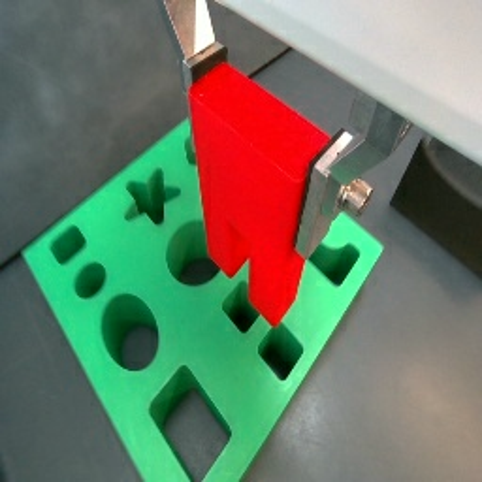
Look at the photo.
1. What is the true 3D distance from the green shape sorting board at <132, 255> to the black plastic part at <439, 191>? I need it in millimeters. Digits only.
300
